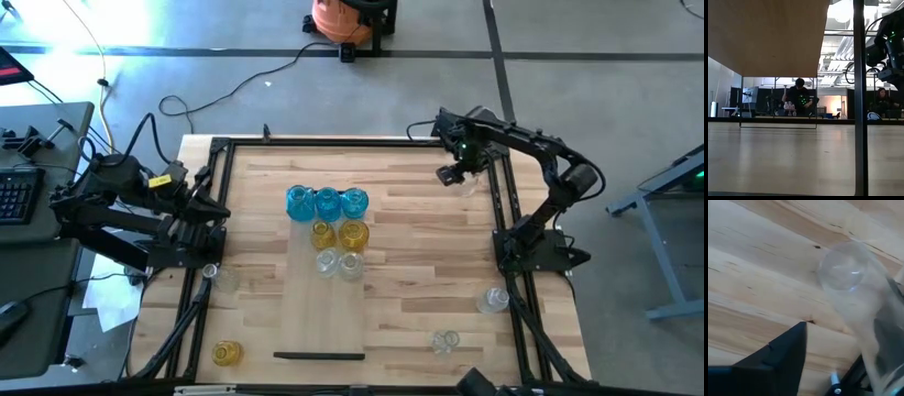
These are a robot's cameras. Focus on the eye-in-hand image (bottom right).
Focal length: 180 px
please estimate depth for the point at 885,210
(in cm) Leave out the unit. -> 15.6
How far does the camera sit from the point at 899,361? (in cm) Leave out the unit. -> 7.7
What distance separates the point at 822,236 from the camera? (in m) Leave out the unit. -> 0.167
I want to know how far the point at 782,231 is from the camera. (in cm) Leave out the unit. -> 16.4
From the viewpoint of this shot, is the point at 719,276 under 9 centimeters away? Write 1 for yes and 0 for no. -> 0
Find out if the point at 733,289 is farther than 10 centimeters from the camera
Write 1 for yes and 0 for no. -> 1
